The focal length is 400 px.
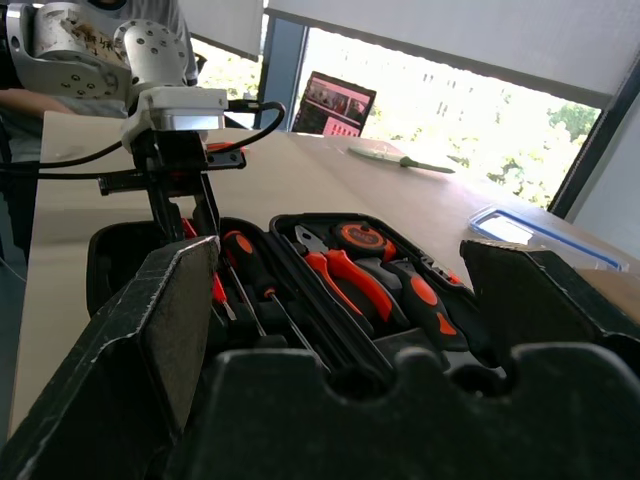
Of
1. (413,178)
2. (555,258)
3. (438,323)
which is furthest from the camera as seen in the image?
(413,178)

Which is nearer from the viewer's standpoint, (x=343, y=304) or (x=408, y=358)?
(x=408, y=358)

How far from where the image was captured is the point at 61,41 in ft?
0.94

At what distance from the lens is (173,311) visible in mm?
69

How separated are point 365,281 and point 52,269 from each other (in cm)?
25.2

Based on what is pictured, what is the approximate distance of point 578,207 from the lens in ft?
3.72

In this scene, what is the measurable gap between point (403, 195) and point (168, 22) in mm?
831

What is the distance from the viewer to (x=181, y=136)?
0.29 meters

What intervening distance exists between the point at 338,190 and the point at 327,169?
0.09 m

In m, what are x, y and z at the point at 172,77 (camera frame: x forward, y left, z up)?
(0.311, 0.112, 0.127)

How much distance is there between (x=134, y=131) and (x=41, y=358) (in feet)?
0.53

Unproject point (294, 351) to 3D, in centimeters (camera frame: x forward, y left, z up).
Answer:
(5.5, 0.3, -1.6)

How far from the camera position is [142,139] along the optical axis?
0.945 feet

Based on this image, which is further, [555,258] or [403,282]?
[403,282]

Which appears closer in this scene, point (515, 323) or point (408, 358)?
point (408, 358)

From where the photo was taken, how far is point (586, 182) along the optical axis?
1.10 metres

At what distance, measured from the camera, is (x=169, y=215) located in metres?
0.30

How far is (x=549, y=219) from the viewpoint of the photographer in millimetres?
719

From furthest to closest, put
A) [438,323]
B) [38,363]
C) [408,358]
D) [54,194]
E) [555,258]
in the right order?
[54,194] → [438,323] → [38,363] → [555,258] → [408,358]

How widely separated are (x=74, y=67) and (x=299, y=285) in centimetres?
23.6

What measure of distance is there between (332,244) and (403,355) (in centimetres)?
33.4

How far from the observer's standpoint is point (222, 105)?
10.22 inches

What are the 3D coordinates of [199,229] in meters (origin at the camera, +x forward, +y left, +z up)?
(0.334, 0.097, 0.008)
